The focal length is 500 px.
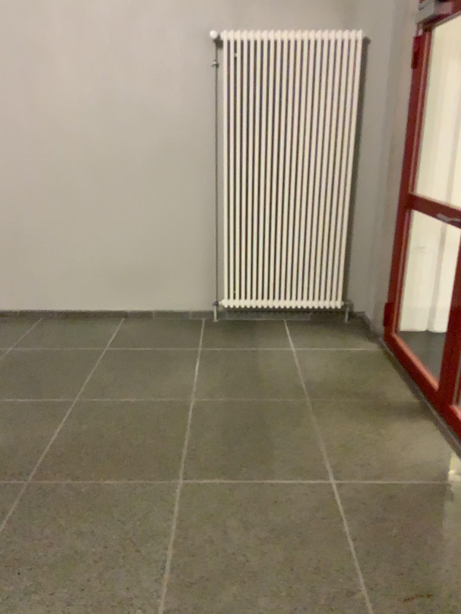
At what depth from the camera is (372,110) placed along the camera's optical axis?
11.7ft

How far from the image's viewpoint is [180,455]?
2.41 m

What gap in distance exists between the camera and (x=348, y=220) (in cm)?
386

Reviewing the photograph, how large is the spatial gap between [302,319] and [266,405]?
1396mm

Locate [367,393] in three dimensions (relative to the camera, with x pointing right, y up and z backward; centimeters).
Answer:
(82, -55, -299)

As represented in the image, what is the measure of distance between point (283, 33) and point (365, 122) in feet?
2.74

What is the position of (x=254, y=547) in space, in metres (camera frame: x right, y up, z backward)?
(0.09, -0.92, -1.88)

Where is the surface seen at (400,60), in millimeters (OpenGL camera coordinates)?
(1106, 1552, -3250)

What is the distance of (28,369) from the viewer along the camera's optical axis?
129 inches

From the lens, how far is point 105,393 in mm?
3000

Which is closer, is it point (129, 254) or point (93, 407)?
point (93, 407)

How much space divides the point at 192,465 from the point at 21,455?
82 cm

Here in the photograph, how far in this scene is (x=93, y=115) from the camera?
12.3ft

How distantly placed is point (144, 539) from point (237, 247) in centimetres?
245

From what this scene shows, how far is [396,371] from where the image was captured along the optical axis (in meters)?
3.26

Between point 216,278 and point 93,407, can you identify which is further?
point 216,278

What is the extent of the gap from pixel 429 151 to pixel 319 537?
8.97 feet

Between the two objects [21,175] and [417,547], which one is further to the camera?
[21,175]

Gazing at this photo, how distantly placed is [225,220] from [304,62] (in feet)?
4.06

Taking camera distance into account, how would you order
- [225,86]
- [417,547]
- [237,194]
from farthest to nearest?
[237,194], [225,86], [417,547]

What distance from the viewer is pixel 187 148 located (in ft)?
12.5

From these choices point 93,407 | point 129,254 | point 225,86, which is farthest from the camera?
point 129,254

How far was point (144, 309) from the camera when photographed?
14.0ft
